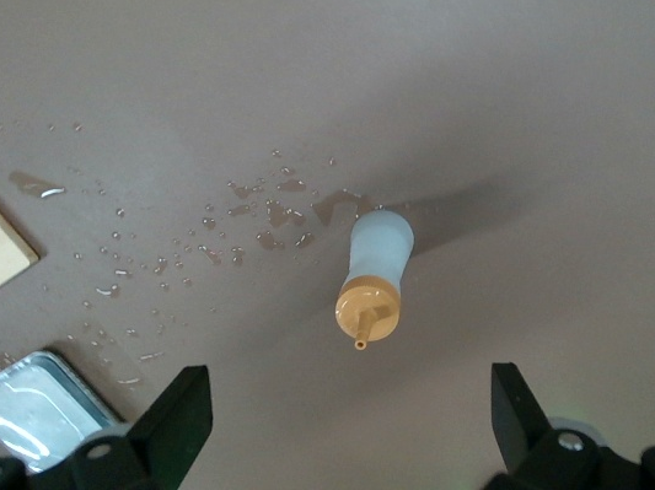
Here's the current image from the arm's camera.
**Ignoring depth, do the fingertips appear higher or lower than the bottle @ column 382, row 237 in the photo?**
Lower

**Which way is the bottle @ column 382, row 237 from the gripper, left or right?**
Right

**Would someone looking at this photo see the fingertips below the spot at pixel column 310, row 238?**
Yes

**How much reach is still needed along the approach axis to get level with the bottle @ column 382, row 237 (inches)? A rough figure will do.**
12 in

